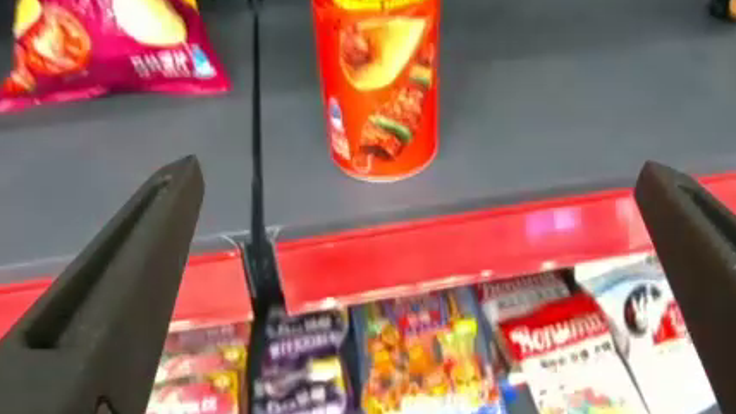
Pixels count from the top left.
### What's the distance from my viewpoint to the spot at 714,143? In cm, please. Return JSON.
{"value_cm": 30.3}

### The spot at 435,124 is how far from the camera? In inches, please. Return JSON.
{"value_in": 12.2}

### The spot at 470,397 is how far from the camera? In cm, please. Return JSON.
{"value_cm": 61.9}

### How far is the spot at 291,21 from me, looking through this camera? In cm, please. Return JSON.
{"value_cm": 47.8}

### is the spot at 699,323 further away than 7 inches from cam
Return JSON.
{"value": false}

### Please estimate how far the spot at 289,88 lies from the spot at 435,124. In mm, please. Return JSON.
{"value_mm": 132}

